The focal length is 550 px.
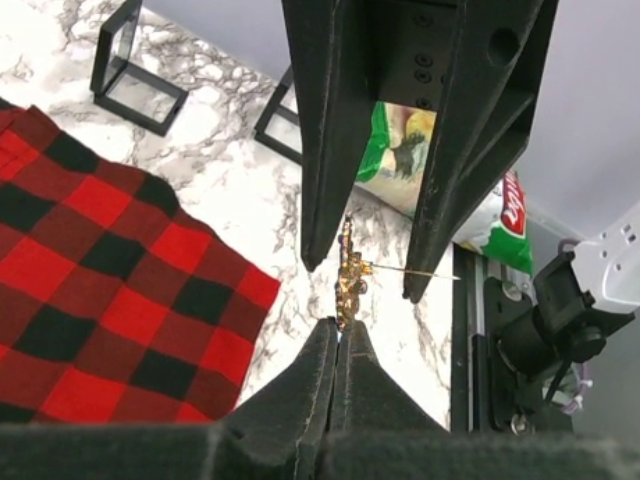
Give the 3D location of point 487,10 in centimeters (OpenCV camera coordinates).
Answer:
(4.3, -5.9, 13.9)

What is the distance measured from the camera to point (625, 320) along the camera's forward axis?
0.47m

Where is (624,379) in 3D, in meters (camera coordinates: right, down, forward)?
(0.392, 0.179, 0.662)

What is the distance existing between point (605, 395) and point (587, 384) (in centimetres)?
4.1

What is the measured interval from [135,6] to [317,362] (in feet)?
1.60

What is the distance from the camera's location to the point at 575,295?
476 millimetres

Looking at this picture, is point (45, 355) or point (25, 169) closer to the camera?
point (45, 355)

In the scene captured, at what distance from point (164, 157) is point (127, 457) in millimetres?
517

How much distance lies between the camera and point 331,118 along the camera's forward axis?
170 mm

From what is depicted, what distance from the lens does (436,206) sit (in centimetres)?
16.1

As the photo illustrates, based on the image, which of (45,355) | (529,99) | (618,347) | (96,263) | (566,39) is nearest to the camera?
(529,99)

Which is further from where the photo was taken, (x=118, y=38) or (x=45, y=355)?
(x=118, y=38)

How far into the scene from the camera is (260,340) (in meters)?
0.46

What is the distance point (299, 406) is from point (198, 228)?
0.41 metres

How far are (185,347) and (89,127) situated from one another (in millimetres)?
228

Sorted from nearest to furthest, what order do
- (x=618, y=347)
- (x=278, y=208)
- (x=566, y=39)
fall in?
(x=278, y=208) < (x=566, y=39) < (x=618, y=347)

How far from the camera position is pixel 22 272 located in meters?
0.40

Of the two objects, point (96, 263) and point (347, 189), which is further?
point (96, 263)

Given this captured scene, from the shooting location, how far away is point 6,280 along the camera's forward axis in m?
0.39

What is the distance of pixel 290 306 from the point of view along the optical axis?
0.49 metres

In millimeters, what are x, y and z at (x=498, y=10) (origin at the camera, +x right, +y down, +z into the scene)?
(46, -59, 138)

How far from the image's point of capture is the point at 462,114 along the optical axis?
151 millimetres

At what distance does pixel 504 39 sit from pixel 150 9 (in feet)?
2.12
